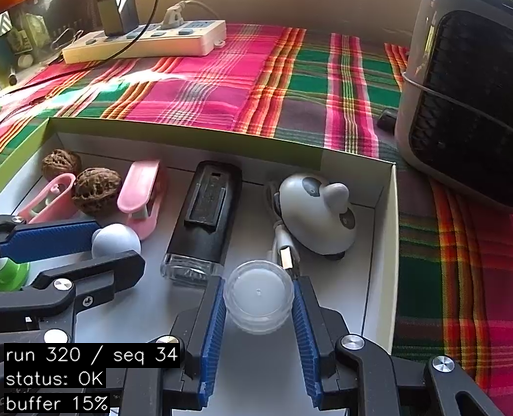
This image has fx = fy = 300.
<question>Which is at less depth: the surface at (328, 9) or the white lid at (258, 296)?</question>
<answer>The white lid at (258, 296)</answer>
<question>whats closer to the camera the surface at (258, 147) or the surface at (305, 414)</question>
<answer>The surface at (305, 414)</answer>
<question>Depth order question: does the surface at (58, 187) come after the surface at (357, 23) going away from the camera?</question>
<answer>Nope</answer>
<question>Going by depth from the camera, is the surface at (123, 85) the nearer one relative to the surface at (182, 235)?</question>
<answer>Nope</answer>
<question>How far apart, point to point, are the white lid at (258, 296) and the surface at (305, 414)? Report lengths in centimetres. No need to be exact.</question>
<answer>5 centimeters</answer>
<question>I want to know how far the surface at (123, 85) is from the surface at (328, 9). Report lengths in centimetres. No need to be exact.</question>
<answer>34 centimeters</answer>
